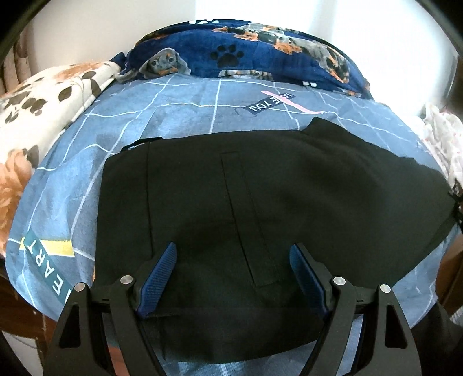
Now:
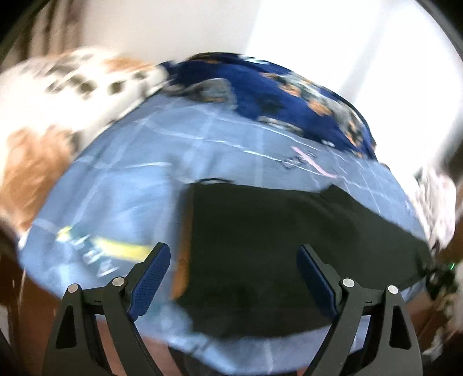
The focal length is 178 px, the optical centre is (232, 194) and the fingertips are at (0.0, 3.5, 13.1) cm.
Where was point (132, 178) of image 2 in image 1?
[69, 169]
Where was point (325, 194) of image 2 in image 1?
[309, 129]
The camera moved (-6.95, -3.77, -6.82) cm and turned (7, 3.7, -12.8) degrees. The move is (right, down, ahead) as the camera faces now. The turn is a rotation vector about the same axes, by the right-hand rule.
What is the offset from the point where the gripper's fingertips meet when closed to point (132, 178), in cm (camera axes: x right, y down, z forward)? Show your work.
In image 1: (69, 169)
Lens distortion: too large to triangulate
Depth by eye ≈ 21.2 cm
Right of the camera ≈ -13.5 cm
Down from the camera ≈ -2.2 cm
Offset = (right, down, depth) − fingertips = (-13.5, -2.2, 21.2) − (0.0, 3.5, 13.1) = (-13.5, -5.7, 8.1) cm
If I closed now, would that point be between the fingertips? no
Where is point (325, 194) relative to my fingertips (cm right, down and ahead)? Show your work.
In image 1: (309, 129)
Lens distortion: too large to triangulate
Depth by eye ≈ 30.8 cm
Right of the camera ≈ 17.8 cm
Down from the camera ≈ -0.1 cm
Offset = (right, down, depth) − fingertips = (17.8, -0.1, 30.8) − (0.0, 3.5, 13.1) = (17.8, -3.6, 17.7) cm
If I closed now, would that point be between the fingertips? no
